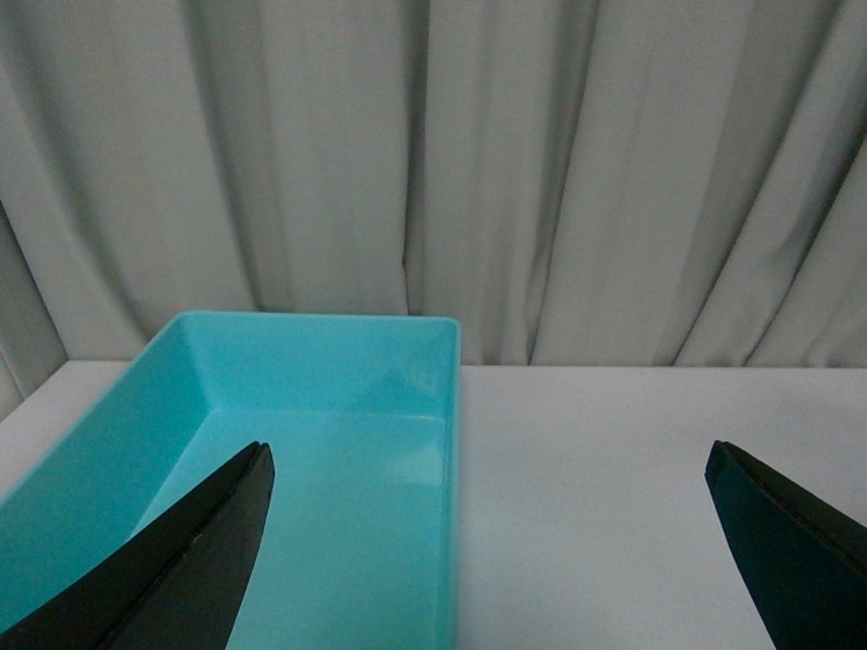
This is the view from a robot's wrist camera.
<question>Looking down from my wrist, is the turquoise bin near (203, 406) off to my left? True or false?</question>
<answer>True.</answer>
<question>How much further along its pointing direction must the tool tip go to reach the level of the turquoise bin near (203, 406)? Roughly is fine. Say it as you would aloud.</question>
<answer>Thirty-one centimetres.</answer>
